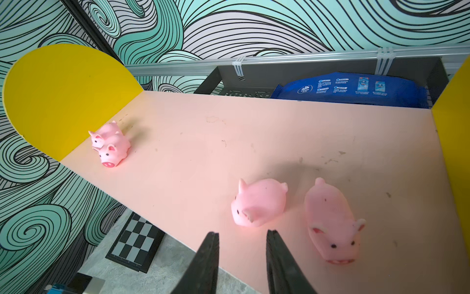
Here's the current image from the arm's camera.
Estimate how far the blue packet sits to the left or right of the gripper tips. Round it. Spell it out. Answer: Right: eighteen centimetres
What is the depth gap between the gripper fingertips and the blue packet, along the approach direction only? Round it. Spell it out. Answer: Twenty-one centimetres
